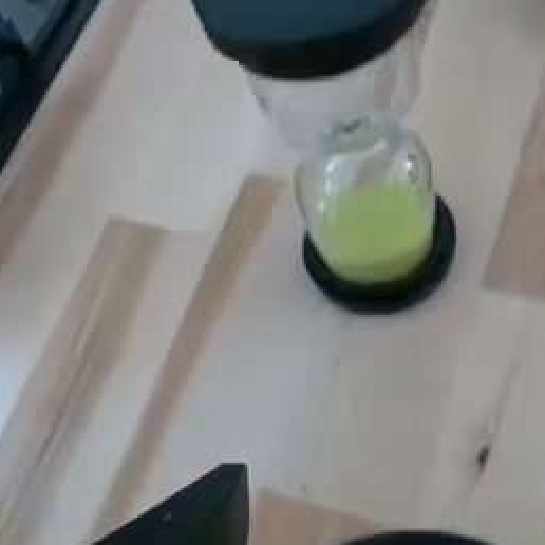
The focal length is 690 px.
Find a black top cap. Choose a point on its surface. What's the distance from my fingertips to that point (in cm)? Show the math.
Where the fingertips would meet: at (406, 492), depth ≈ 10.9 cm
Black top cap: at (301, 36), depth ≈ 11.6 cm
Ahead = object depth - fingertip depth = 11.6 - 10.9 = 0.7 cm
Right of the fingertips ≈ -1.7 cm
Down from the fingertips ≈ -7.6 cm
Total distance = √(ahead² + right² + down²) = √(0.7² + (-1.7)² + (-7.6)²) = 7.8 cm
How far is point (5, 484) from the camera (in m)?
0.208
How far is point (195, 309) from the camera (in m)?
0.218
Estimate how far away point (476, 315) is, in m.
0.199
